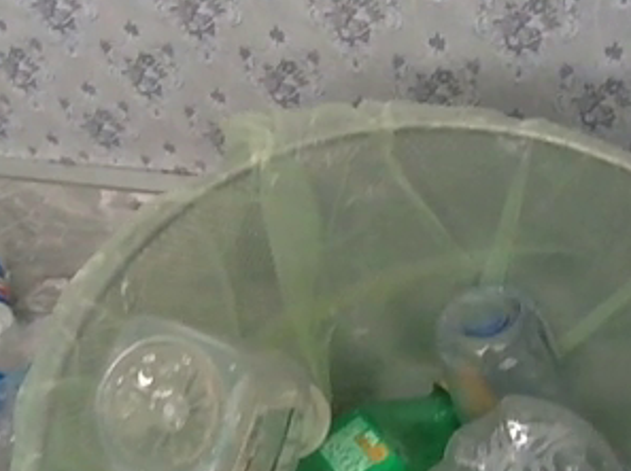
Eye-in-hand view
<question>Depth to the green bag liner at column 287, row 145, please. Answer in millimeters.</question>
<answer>329 mm</answer>
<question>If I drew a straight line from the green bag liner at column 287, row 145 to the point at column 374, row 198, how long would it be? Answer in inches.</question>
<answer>1.9 in</answer>
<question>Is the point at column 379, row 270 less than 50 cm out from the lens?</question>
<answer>yes</answer>
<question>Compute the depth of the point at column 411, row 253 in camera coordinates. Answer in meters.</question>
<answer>0.391 m</answer>
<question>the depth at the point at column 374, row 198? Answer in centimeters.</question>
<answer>35.6 cm</answer>
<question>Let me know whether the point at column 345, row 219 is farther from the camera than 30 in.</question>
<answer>no</answer>
